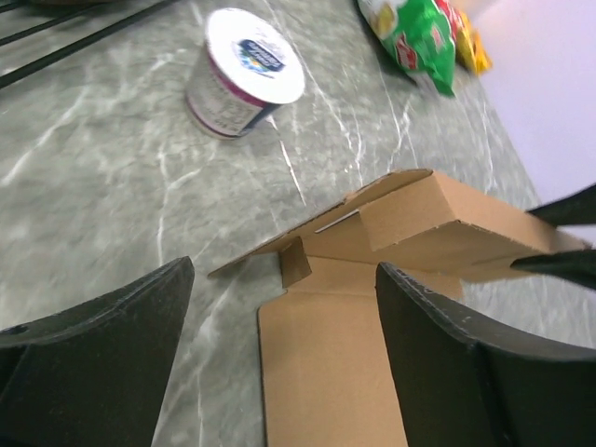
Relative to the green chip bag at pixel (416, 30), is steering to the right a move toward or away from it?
toward
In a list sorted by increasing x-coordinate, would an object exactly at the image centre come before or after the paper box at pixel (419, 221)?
before
